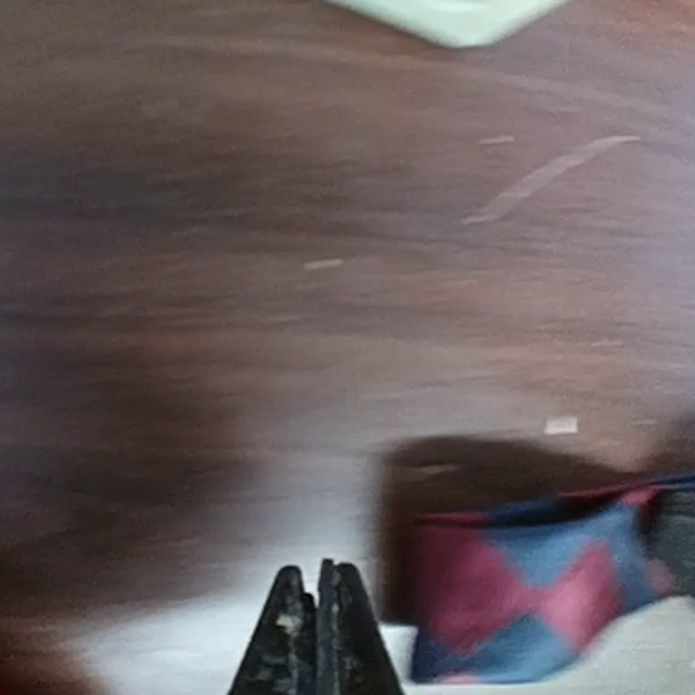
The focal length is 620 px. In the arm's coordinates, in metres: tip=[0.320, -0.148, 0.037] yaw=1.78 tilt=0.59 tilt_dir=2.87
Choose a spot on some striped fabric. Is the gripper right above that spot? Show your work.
Striped fabric: at (520, 585)
Where the gripper would land: (278, 537)
Gap right in the image ≈ 0.044 m
Gap up in the image ≈ -0.008 m
Image right, in the arm's axes = (cos(yaw), sin(yaw)) = (cos(1.78), sin(1.78)) = (-0.208, 0.978)
Image up, in the arm's axes = (-sin(yaw), cos(yaw)) = (-0.978, -0.208)
Move = gap right × image right + gap up × image up = 0.044 × (-0.208, 0.978) + (-0.008) × (-0.978, -0.208) = (-0.001, 0.045) m
New position = tip + move = (0.320, -0.148) + (-0.001, 0.045) = (0.319, -0.103) m
Distance to move = √((-0.001)² + 0.045²) = 0.045 m
Lined up (within 0.02 m)? 0.045 ≥ 0.02, so no
